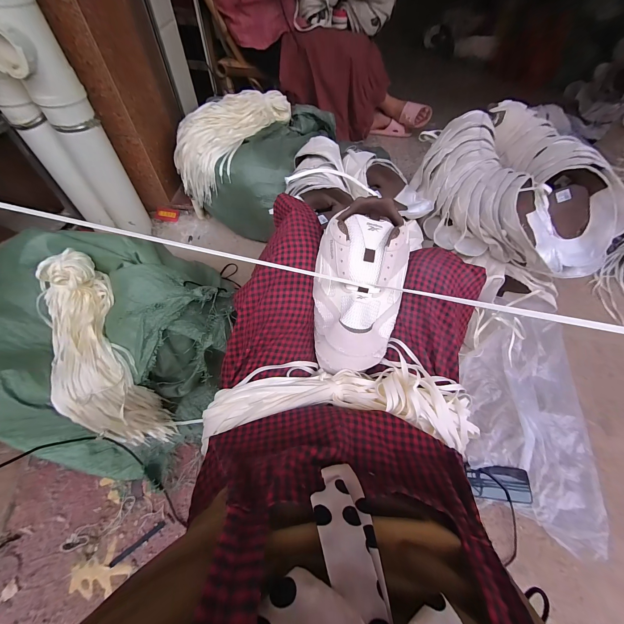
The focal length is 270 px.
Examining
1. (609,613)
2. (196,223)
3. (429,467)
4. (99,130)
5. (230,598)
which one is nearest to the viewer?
(230,598)

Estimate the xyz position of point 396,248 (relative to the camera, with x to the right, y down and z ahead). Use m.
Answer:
(0.121, -0.091, 0.393)

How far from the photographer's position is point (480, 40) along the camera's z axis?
168.7cm

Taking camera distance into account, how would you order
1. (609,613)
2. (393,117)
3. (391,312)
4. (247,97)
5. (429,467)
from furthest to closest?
1. (393,117)
2. (247,97)
3. (609,613)
4. (391,312)
5. (429,467)

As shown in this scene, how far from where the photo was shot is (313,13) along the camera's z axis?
1008 millimetres

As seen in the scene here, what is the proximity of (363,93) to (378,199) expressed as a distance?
99.3cm

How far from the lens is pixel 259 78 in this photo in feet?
3.628

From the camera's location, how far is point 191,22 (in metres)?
1.001

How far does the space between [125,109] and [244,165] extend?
0.394 metres

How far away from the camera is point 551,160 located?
0.641m

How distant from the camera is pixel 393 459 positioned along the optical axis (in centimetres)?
30.9

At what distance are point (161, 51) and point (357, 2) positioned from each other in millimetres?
733

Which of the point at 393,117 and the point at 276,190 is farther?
the point at 393,117

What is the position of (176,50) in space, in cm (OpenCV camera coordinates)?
(-50.5, -97.7, 101.8)

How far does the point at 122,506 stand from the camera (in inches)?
26.46

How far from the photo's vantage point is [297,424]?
0.338 meters

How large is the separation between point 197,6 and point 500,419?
167.3 centimetres

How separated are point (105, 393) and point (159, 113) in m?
0.920

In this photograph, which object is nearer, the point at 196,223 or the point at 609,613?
the point at 609,613

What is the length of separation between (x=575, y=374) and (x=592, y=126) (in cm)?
133.8

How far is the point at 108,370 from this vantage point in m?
0.561

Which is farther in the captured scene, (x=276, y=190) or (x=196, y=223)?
(x=196, y=223)

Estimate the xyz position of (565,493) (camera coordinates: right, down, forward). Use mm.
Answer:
(630, 451, 676)
